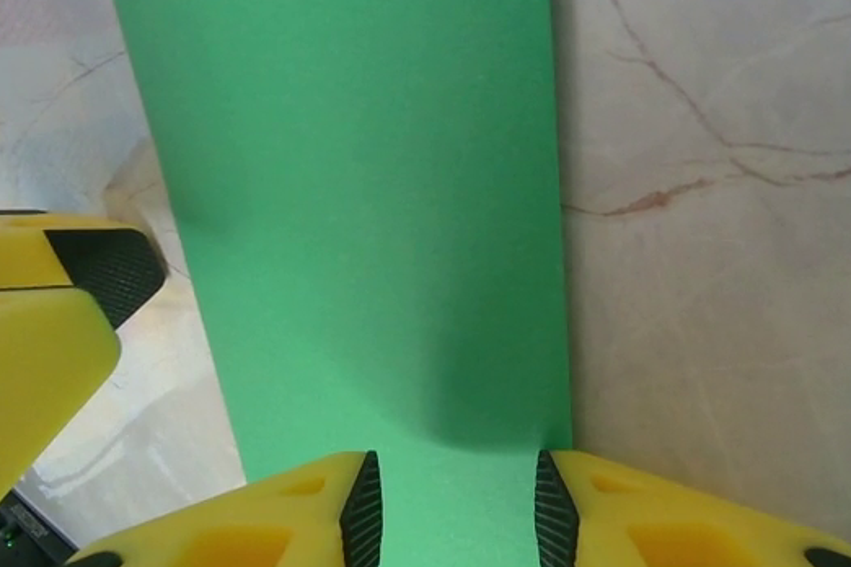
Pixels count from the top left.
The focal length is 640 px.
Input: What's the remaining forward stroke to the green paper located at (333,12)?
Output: 26 millimetres.
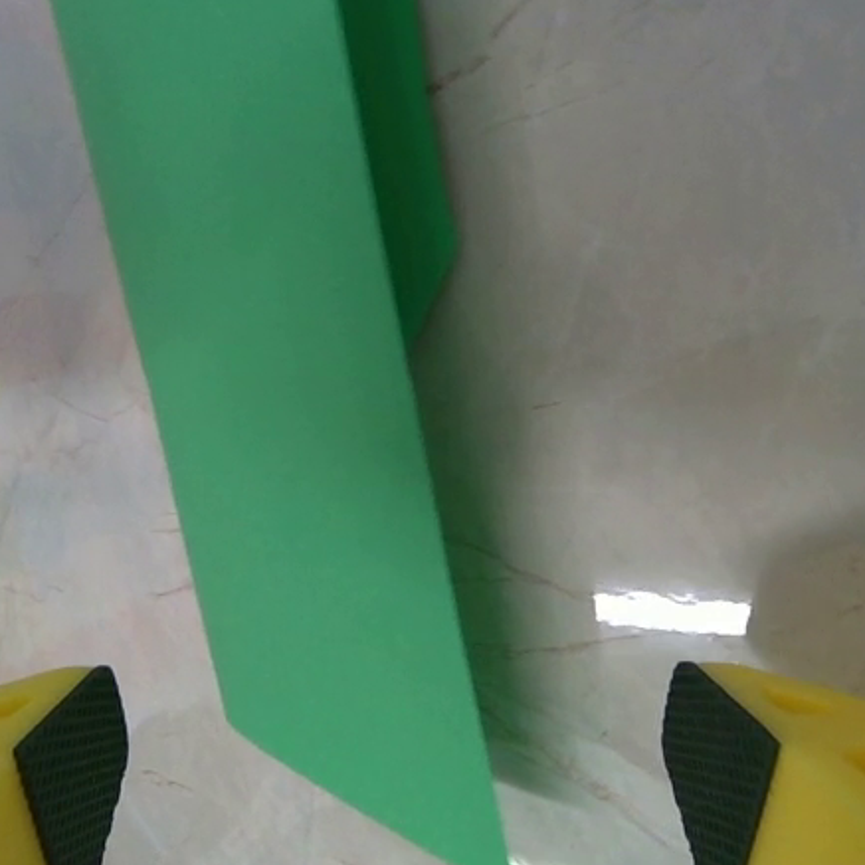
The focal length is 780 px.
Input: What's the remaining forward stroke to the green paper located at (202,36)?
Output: 72 millimetres.
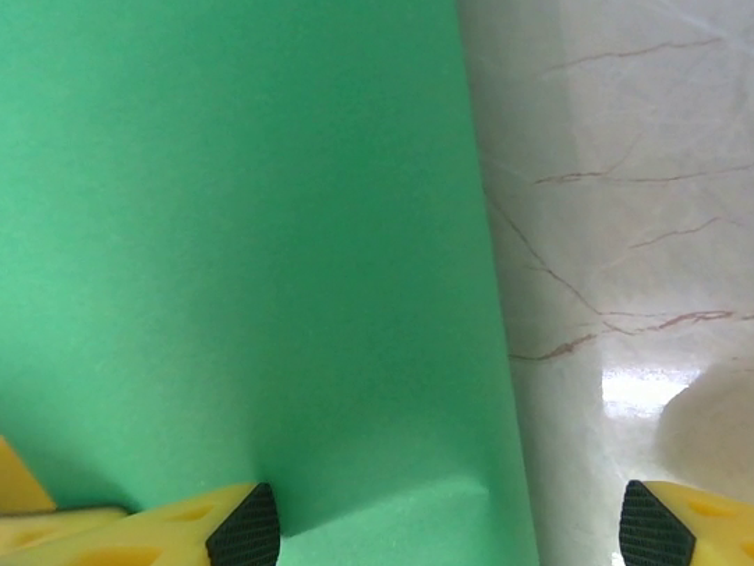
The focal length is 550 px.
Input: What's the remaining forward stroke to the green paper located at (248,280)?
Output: 17 millimetres.
